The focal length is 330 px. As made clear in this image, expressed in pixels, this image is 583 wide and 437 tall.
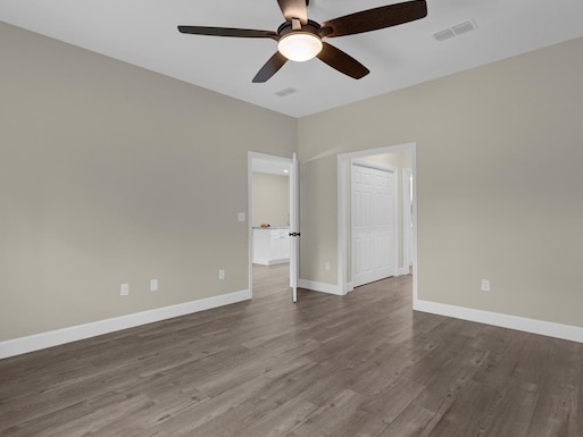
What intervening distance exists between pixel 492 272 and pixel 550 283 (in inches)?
20.6

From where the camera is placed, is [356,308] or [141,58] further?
[356,308]

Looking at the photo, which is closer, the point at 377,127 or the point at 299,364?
the point at 299,364

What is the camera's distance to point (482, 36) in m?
3.16

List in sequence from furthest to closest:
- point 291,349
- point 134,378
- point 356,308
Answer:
point 356,308
point 291,349
point 134,378

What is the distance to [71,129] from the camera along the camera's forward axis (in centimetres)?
331

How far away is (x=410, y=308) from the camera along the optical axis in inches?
173

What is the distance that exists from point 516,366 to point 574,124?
2.41m

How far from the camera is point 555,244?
334 centimetres

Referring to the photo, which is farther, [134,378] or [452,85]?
[452,85]

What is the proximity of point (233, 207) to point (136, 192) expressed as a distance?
1368mm

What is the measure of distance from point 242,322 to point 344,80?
3.23m

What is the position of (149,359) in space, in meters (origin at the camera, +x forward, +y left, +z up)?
(2.91, 1.26, -1.25)

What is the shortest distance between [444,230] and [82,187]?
13.7 ft

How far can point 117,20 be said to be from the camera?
2.92 meters

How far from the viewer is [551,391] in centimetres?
234

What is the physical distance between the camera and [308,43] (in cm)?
235

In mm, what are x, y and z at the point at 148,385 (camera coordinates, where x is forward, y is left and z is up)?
(2461, 1072, -1250)

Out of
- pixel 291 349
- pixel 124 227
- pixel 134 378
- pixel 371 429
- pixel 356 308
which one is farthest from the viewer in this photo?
pixel 356 308

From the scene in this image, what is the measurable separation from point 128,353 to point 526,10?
4.60 metres

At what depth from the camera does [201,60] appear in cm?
365

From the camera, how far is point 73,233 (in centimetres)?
331

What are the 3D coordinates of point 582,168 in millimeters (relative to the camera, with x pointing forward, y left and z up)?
(3203, -2844, 489)
